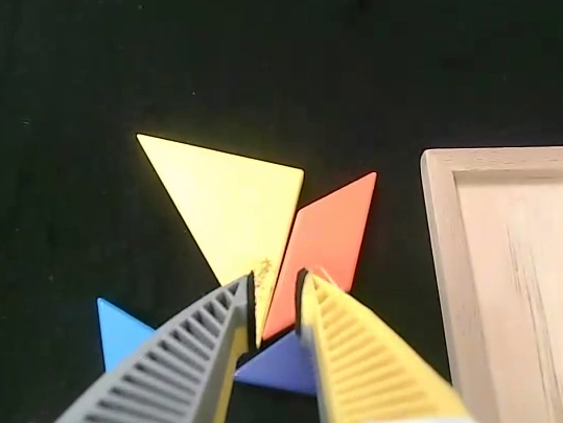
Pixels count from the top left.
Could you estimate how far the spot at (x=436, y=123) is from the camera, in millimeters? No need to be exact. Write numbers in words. Two hundred millimetres.
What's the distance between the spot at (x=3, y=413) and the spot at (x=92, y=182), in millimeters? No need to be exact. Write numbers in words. Eighty-seven millimetres.
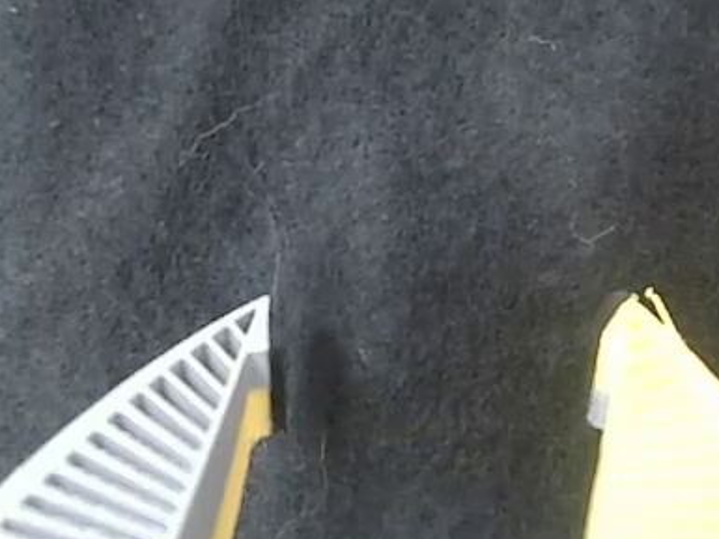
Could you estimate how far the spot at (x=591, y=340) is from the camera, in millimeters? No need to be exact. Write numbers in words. One hundred thirty-six millimetres.
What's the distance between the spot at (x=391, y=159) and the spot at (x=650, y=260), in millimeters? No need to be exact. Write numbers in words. Forty-three millimetres.
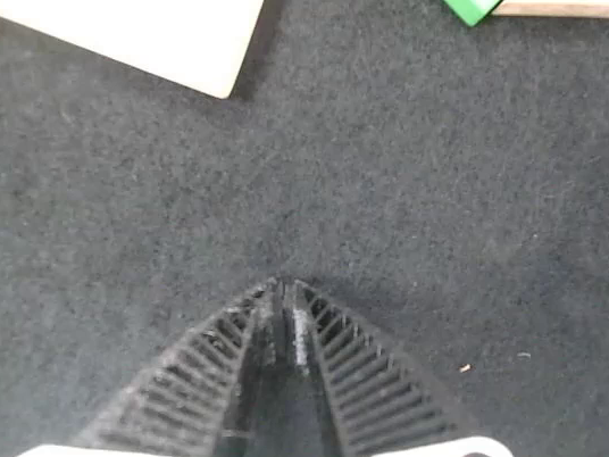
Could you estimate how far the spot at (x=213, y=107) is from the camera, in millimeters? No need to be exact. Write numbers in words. One hundred eighteen millimetres.
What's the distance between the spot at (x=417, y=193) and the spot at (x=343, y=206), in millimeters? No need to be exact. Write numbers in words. Seventeen millimetres.
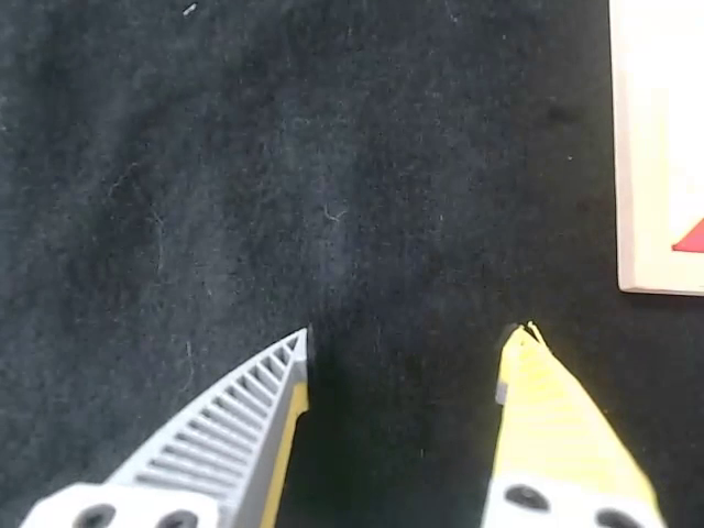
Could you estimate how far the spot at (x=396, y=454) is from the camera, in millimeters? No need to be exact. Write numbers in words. One hundred thirty-two millimetres.
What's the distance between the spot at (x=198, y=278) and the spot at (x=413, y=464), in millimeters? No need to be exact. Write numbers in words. Seventy-six millimetres.
